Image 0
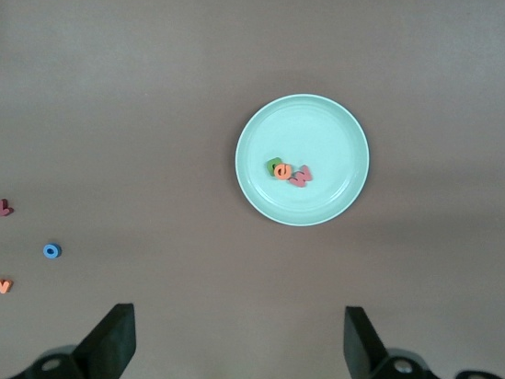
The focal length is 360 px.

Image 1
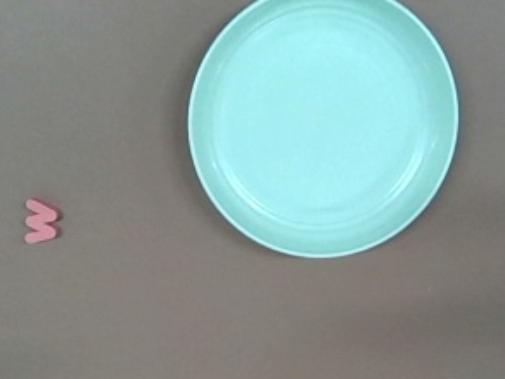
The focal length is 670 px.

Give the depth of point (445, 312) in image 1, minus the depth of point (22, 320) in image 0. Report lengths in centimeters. -9.8
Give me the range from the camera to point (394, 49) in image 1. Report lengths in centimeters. 50.1
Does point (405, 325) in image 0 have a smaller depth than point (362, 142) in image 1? no
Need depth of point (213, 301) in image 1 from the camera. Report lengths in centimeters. 55.0
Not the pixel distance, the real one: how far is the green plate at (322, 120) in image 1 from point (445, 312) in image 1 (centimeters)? 19.2
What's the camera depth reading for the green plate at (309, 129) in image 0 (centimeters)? 53.0
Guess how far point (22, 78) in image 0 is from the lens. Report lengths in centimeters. 54.2
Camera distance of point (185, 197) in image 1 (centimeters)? 53.3
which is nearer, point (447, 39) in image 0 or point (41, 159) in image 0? point (447, 39) in image 0
